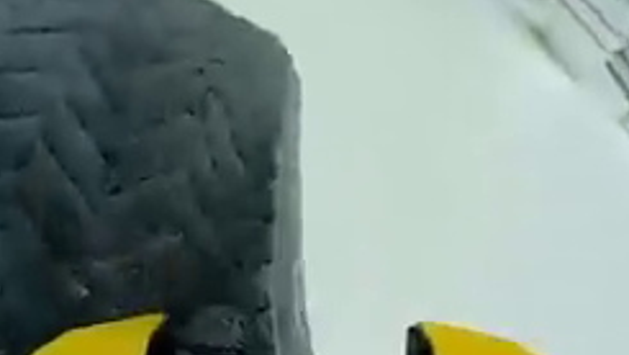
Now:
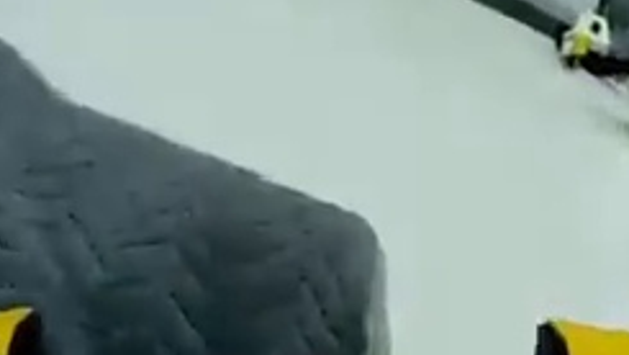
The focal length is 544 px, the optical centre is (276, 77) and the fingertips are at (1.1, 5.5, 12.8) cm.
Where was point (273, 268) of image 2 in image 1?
[179, 76]
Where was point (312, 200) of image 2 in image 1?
[225, 13]
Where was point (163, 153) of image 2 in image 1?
out of view
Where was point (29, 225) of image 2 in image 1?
out of view
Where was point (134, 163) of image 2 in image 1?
out of view
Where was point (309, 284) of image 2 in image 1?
[219, 98]
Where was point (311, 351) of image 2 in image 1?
[217, 176]
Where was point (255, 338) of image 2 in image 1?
[156, 153]
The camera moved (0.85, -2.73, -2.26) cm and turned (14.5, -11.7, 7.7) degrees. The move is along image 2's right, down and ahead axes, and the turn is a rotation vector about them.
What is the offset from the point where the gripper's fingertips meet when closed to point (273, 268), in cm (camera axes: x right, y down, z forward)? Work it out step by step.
Match in image 1: (179, 76)
Lens distortion: too large to triangulate
Depth by eye ≈ 20.4 cm
Right of the camera ≈ -0.1 cm
Down from the camera ≈ 7.5 cm
Offset = (right, down, depth) - fingertips = (-0.1, 7.5, 20.4) - (1.1, 5.5, 12.8) = (-1.2, 2.0, 7.6) cm
Would closing now pinch that exact spot? no
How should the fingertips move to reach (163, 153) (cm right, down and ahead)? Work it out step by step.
Match in image 1: out of view, so can't triangulate
Depth by eye ≈ 24.9 cm
Right of the camera = (x - centre x) · depth / focal length = (163 - 276) · 24.9 / 544 = -5.2 cm
Down from the camera = (y - centre y) · depth / focal length = (153 - 77) · 24.9 / 544 = 3.5 cm
Offset = (right, down, depth) - fingertips = (-5.2, 3.5, 24.9) - (1.1, 5.5, 12.8) = (-6.3, -2.0, 12.1) cm
Would closing now pinch that exact spot? no
